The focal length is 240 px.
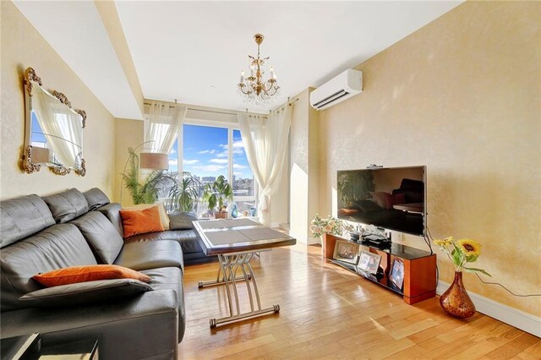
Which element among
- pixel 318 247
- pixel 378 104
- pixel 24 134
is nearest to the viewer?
pixel 24 134

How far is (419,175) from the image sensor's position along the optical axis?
2.29 metres

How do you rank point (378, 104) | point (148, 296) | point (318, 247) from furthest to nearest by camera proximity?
point (318, 247)
point (378, 104)
point (148, 296)

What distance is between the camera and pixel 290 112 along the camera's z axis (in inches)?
188

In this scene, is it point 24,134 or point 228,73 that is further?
point 228,73

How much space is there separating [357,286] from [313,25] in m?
2.82

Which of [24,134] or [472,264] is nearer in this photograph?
[24,134]

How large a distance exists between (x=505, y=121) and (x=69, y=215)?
3684 mm

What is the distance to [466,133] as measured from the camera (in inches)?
86.2

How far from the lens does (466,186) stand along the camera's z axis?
2189 mm

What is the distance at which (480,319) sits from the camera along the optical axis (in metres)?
1.98

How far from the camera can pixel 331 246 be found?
134 inches

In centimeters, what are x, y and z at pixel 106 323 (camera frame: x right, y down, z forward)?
(-70, 62, 102)

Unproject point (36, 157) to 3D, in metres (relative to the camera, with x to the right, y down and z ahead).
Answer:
(-1.82, -0.17, 1.86)

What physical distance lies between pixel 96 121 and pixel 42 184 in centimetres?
176

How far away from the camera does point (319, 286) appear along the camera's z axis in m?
2.56

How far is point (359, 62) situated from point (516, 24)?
1.64m

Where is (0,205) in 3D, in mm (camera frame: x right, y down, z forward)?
(-1512, 144, 1335)

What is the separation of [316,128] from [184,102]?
2.74 metres

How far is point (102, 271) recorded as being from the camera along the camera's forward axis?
1220 millimetres

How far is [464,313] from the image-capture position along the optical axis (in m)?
1.95

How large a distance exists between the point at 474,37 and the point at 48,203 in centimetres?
385

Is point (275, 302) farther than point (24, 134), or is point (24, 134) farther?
point (275, 302)
